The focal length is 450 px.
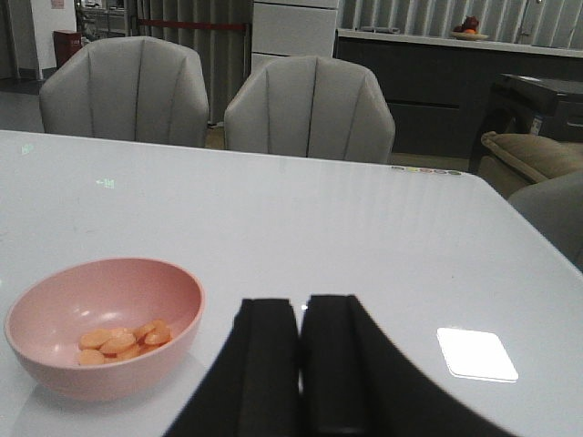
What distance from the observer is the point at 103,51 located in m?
1.277

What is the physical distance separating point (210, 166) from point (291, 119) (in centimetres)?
51.0

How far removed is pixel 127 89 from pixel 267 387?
1.358 metres

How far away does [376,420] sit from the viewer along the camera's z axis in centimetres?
7.6

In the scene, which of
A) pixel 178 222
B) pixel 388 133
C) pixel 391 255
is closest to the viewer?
pixel 391 255

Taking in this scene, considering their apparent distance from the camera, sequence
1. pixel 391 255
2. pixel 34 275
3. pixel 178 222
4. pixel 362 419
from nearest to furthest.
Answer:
pixel 362 419, pixel 34 275, pixel 391 255, pixel 178 222

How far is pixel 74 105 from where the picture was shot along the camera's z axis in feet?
4.100

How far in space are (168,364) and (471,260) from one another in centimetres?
40.0

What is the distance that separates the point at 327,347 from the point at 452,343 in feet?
1.175

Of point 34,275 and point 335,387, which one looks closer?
point 335,387

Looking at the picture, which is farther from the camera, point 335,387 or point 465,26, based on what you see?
point 465,26

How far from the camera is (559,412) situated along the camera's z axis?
347mm

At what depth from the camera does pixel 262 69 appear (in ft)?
4.088

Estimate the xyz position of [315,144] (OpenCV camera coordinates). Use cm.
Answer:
(7.7, -18.3, 128.5)

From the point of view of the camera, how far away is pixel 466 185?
0.821m

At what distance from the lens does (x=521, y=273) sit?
0.541m

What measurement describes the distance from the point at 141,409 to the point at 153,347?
4.7cm

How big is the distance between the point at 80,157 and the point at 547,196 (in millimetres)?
780

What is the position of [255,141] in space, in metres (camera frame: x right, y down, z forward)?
(-0.092, -0.184, 1.238)

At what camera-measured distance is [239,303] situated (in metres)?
0.441

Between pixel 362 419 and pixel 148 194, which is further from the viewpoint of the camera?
pixel 148 194

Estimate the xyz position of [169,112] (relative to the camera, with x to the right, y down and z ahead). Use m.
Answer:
(-0.339, -0.273, 1.284)

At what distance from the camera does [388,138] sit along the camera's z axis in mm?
1158
